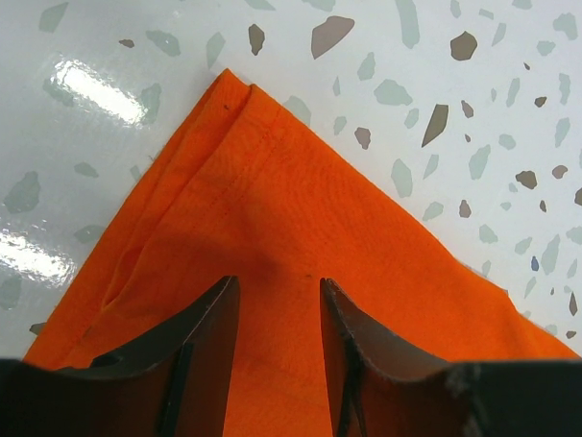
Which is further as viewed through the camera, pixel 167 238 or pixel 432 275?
pixel 432 275

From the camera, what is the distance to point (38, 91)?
13.9 cm

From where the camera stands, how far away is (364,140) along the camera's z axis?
0.612 ft

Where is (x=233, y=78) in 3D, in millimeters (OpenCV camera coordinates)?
(-23, -56, 150)

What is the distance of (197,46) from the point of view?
15.6cm

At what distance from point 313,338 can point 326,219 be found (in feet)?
0.200

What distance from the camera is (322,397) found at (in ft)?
0.630

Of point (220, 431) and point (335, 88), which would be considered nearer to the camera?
point (220, 431)

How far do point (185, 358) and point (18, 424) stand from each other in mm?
42

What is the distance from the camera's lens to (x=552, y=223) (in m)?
0.240

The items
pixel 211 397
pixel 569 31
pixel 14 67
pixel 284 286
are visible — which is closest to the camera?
pixel 211 397

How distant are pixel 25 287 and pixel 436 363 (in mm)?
150

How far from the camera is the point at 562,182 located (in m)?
0.239

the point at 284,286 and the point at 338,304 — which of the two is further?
the point at 284,286

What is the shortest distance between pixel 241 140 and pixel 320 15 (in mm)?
73

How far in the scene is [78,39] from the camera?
5.57 inches

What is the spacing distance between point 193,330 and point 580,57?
11.07 inches

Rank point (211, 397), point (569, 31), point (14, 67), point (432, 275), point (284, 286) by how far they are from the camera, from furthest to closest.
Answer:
point (569, 31) → point (432, 275) → point (284, 286) → point (14, 67) → point (211, 397)

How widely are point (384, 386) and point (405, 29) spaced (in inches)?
7.45

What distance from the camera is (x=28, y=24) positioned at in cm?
13.6

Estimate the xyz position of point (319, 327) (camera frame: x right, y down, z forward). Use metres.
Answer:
(0.014, 0.055, 0.187)

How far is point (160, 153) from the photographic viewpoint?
6.09 inches

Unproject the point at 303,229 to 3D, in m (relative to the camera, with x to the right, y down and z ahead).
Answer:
(0.006, 0.005, 0.172)
